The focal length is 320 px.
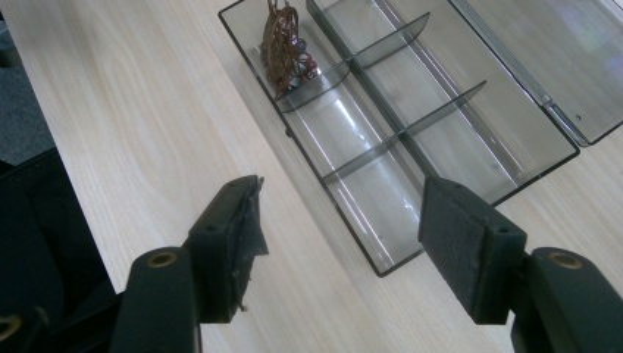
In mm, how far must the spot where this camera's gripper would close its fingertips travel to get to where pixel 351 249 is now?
100

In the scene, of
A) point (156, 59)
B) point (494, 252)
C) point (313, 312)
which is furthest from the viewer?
point (156, 59)

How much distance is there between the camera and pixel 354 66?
8.52 inches

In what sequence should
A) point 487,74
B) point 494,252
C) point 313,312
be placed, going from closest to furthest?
1. point 494,252
2. point 313,312
3. point 487,74

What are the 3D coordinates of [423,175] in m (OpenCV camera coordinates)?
(0.073, 0.000, 0.207)

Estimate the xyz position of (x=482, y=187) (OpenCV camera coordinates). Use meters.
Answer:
(0.109, 0.007, 0.203)

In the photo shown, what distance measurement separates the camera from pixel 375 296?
0.641 feet

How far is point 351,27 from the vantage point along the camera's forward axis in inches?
9.26

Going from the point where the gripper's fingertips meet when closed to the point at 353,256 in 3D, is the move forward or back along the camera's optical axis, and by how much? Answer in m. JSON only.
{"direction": "forward", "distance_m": 0.089}

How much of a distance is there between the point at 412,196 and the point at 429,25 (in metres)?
0.126

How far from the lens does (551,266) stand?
0.063 meters

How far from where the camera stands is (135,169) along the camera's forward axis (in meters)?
0.225

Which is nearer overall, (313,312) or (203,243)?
(203,243)

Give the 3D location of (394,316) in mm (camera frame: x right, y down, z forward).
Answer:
(50, 85, 192)

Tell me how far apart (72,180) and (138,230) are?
0.065 metres

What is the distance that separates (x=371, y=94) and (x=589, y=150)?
14.4 centimetres

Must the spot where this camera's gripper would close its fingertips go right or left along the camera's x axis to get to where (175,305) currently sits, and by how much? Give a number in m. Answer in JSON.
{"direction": "left", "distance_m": 0.032}

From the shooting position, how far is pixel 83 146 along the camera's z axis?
0.762 feet

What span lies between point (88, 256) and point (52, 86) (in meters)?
0.158

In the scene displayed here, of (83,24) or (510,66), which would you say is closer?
(510,66)

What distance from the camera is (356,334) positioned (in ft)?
0.629

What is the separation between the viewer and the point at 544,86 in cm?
21.5

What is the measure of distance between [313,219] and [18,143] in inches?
41.76

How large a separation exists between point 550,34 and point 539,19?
0.013 meters

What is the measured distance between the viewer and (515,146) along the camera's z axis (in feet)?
0.676

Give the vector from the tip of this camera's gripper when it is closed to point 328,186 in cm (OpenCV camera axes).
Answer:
(0.3, 0.0, 9.9)

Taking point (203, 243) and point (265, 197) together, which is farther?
point (265, 197)
